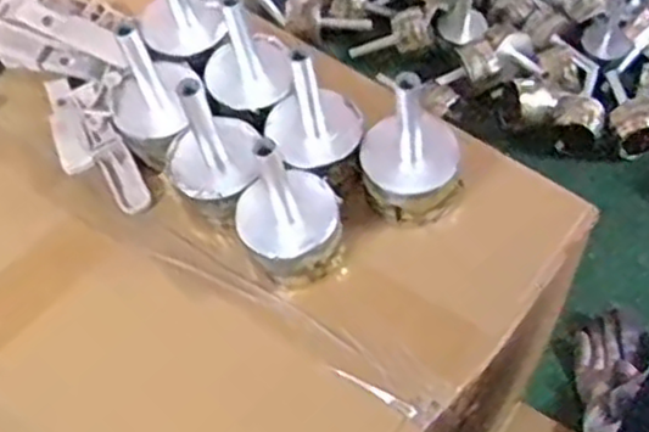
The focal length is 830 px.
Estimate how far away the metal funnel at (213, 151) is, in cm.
50.5
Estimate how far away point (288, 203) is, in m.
0.46
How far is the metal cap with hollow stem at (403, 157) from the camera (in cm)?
50.9
